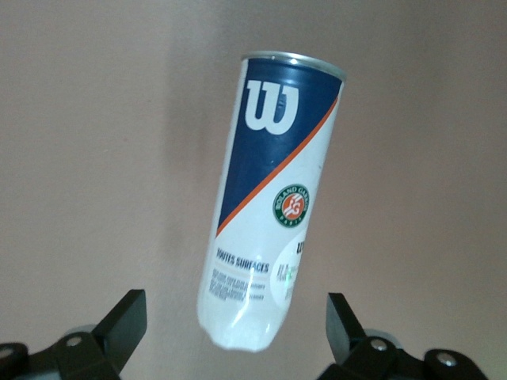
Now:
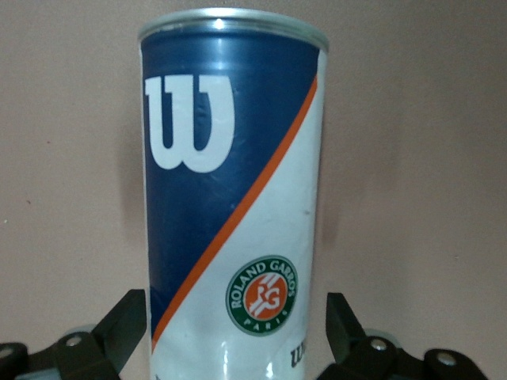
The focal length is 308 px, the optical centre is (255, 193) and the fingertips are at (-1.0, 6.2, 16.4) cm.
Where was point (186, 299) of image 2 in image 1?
[251, 201]
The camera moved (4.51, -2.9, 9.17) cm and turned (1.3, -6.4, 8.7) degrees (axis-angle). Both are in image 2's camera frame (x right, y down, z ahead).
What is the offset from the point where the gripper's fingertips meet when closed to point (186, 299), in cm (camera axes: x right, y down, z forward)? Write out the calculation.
In image 1: (251, 201)
Lens distortion: small
Corrected for the turn = (251, 201) rotated by (-1.3, 6.4, -8.7) degrees = (287, 206)
Disparity in x = 287 - 186 = 101 px
Pixels from centre = 287 - 255 = 32 px
Depth = (focal length * move right - pixels from centre * move ahead) / disparity = (308 * 4.51 - 32 * 9.17) / 101 = (1389.08 - 293.44) / 101 = 1095.64 / 101 = 10.8 cm
Right of the camera = (x - centre x) * depth / focal length = (186 - 255) * 10.8 / 308 = -2.4 cm
Down from the camera = (y - centre y) * depth / focal length = (299 - 193) * 10.8 / 308 = 3.7 cm
Offset = (right, down, depth) - fingertips = (-2.4, 3.7, 10.8) - (-1.0, 6.2, 16.4) = (-1.4, -2.5, -5.6) cm
Would the fingertips close on that exact spot? no
